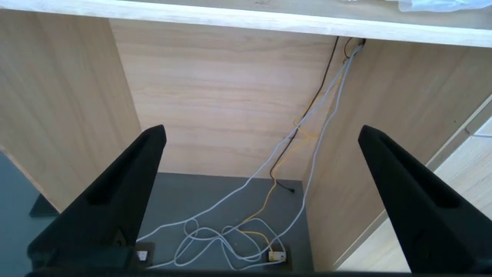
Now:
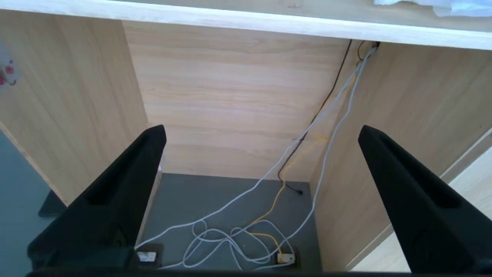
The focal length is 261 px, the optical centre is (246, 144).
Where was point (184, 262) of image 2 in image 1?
[175, 261]
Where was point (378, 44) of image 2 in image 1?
[364, 41]
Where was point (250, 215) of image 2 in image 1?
[242, 213]
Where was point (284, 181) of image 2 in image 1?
[275, 180]
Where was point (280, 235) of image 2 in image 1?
[271, 233]
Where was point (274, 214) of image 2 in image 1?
[266, 212]
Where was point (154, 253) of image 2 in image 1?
[145, 252]
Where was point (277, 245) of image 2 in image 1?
[268, 243]
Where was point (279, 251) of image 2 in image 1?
[270, 249]
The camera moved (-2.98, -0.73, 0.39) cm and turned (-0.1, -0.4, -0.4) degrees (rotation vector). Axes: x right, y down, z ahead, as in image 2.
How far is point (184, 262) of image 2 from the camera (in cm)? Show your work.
Match in image 1: (175, 261)
Lens distortion: small
With the camera's turn undone = (175, 261) rotated by (0.1, 0.4, 0.4) degrees = (176, 260)
Shift in x = 176 - 184 = -8 px, too small to triangulate
Depth ≈ 102.1 cm
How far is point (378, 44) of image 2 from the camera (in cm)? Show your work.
Match in image 1: (364, 41)
Lens distortion: small
With the camera's turn undone = (364, 41) rotated by (0.1, 0.4, 0.4) degrees = (367, 41)
Shift in x = 367 - 378 = -11 px
Pixels from centre = 367 - 246 = 121 px
Depth = (focal length · move right - pixels from centre · move ahead) / shift = (261 · (-2.98) - 121 · 0.39) / (-11) = (-777.78 - 47.19) / (-11) = -824.97 / (-11) = 75.0 cm
